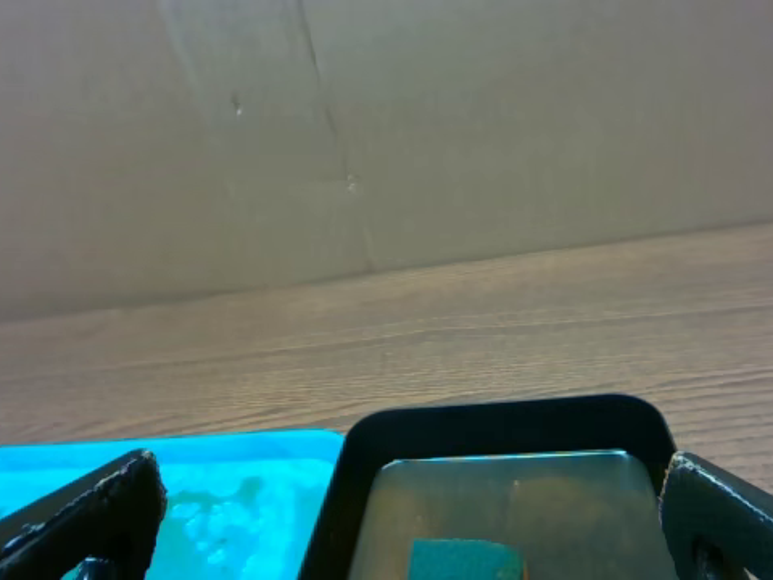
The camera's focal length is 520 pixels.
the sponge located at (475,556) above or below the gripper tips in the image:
Below
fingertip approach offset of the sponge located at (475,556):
99mm
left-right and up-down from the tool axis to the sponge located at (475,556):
Right by 31mm; down by 146mm
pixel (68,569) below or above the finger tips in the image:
Below
